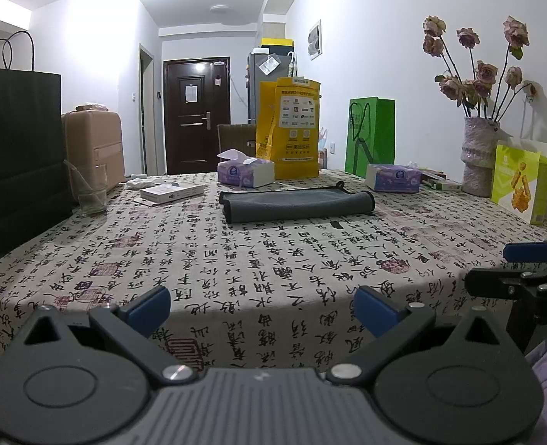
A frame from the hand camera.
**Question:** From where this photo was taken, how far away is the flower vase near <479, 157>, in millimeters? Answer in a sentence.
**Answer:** The distance between the lens and the flower vase near <479, 157> is 681 millimeters.

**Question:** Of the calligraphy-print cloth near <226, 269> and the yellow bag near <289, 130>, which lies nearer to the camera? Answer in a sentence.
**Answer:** Between the calligraphy-print cloth near <226, 269> and the yellow bag near <289, 130>, the lens is nearest to the calligraphy-print cloth.

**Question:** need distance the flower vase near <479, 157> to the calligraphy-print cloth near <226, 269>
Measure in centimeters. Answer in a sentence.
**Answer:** The vector from the flower vase near <479, 157> to the calligraphy-print cloth near <226, 269> has a length of 79.0 centimeters.

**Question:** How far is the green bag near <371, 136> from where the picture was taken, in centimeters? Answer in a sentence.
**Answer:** The green bag near <371, 136> is at a depth of 85.8 centimeters.

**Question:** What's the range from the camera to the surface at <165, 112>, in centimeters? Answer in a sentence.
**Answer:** The surface at <165, 112> has a depth from the camera of 453.2 centimeters.

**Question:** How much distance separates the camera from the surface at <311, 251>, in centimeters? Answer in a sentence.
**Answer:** The camera sees the surface at <311, 251> at a depth of 39.3 centimeters.

